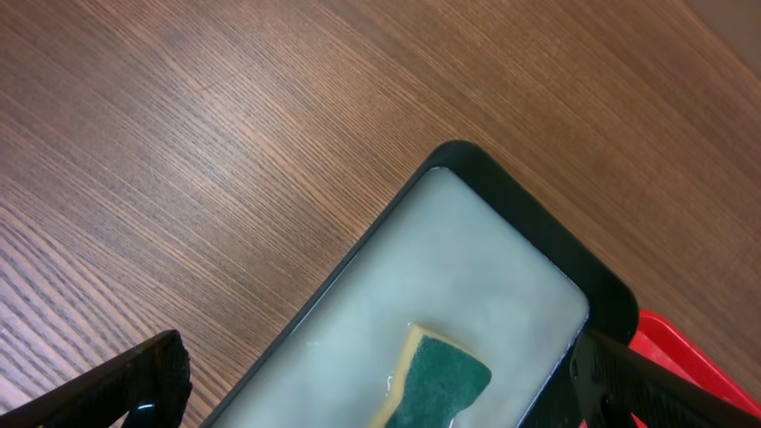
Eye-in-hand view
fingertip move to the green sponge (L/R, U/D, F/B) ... right 1.5 in, down 4.9 in, forward 3.9 in
